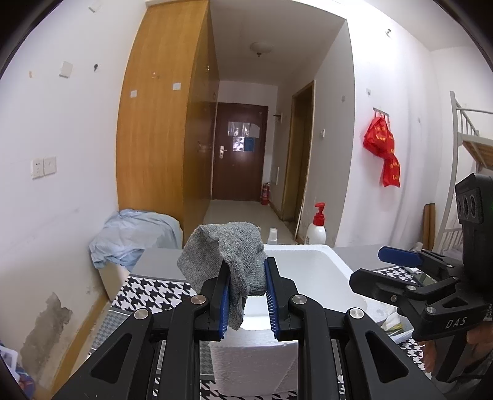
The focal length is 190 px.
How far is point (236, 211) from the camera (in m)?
3.322
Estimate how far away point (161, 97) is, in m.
1.099
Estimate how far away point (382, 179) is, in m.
1.349
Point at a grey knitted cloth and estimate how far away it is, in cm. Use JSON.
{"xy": [237, 243], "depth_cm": 9.9}
